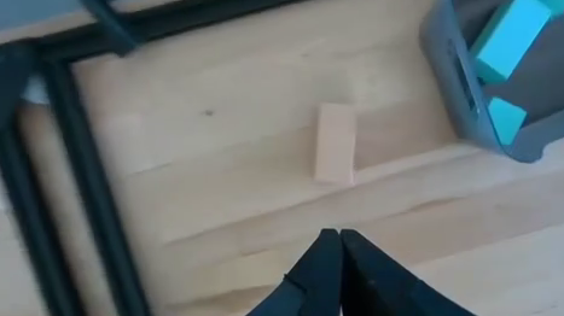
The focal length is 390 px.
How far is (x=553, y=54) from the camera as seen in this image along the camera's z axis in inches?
12.76

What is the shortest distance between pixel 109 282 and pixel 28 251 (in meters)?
0.07

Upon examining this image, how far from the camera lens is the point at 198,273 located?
13.46 inches

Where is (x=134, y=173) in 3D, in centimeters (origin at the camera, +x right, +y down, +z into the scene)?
(-12.5, 1.3, 33.9)

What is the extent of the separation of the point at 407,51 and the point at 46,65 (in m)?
0.29

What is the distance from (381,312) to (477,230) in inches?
12.42

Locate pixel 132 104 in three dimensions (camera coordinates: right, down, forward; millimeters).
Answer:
(-125, -45, 337)

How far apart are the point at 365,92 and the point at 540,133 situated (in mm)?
153

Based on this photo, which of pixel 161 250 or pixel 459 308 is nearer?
pixel 459 308

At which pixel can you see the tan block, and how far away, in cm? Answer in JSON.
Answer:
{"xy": [335, 142], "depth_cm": 33.3}

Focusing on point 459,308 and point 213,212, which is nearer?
point 459,308

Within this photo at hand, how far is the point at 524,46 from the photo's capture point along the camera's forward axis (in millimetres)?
297

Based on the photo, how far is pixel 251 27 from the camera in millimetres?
333

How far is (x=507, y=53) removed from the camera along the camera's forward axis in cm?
29.8

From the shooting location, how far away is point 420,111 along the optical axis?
33.2cm

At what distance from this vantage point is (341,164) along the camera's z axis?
33.4cm

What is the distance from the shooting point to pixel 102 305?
13.42 inches
